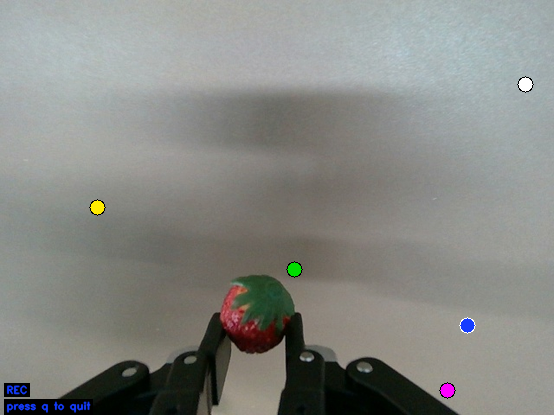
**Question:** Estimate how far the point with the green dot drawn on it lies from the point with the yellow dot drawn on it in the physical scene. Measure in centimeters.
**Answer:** 15.9

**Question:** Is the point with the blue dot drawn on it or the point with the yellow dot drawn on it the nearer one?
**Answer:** point with the blue dot drawn on it

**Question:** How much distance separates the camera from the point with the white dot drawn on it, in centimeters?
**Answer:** 17.0

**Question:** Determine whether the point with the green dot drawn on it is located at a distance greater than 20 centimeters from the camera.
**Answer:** Yes

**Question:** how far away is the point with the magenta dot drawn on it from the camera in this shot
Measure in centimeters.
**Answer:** 24.2

